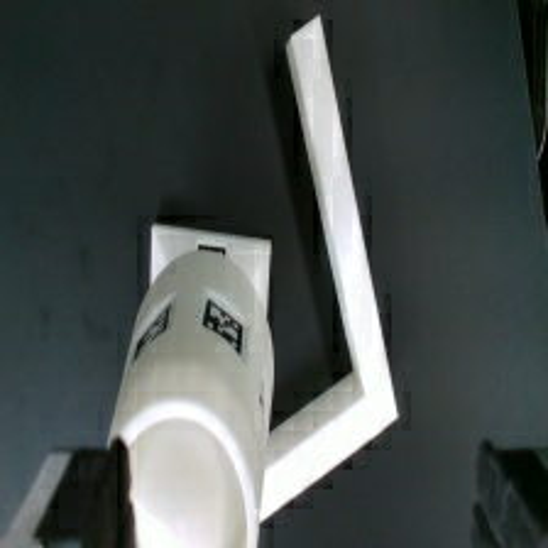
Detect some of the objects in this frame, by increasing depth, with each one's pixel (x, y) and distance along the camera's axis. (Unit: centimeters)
- white cylindrical tube: [194, 402], 14.3 cm
- white rectangular base: [250, 255], 27.7 cm
- white L-shaped bar: [353, 412], 28.1 cm

